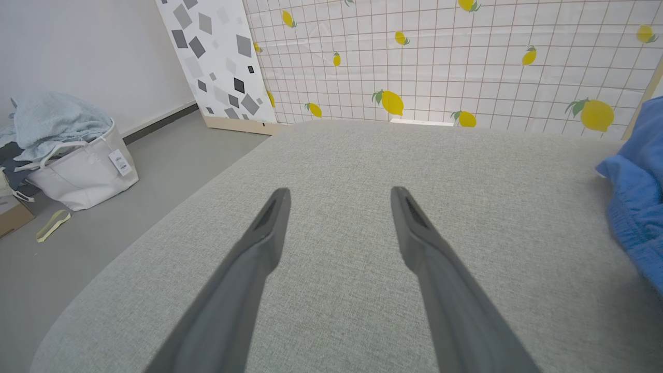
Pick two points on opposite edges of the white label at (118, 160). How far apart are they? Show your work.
Real size ~ 10.8 cm
Endpoints: (112, 151), (127, 173)
Apparent size = sqrt((127 - 112)**2 + (173 - 151)**2) = 27 px
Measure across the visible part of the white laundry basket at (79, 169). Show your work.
Real size ~ 27.2 cm
Endpoints: (66, 142), (96, 203)
Apparent size = sqrt((96 - 66)**2 + (203 - 142)**2) = 68 px
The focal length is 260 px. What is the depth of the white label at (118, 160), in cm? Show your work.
Distance from the camera = focal length * real size / apparent size = 260 * 10.8 / 27 = 104.0 cm
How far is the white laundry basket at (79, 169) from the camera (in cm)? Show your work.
Distance from the camera = focal length * real size / apparent size = 260 * 27.2 / 68 = 104.0 cm
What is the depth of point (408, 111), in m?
0.937
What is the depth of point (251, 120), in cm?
134.9
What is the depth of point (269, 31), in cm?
99.9
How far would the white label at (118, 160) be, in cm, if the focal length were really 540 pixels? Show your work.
Distance from the camera = focal length * real size / apparent size = 540 * 10.8 / 27 = 216.0 cm
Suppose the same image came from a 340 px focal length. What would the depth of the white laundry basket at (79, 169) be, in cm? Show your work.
Distance from the camera = focal length * real size / apparent size = 340 * 27.2 / 68 = 136.0 cm
